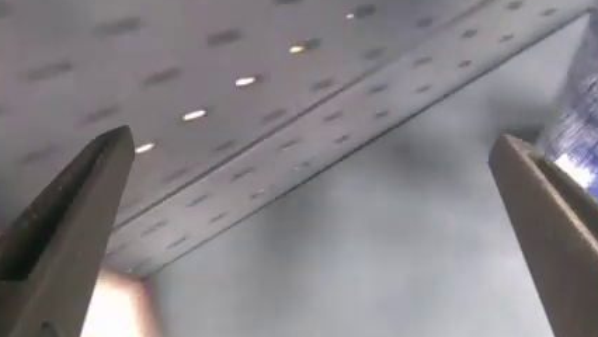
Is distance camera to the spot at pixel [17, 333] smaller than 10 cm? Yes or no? yes
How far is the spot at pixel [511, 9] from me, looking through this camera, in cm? 21.6 cm
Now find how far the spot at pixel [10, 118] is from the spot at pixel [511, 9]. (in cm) 21.1 cm
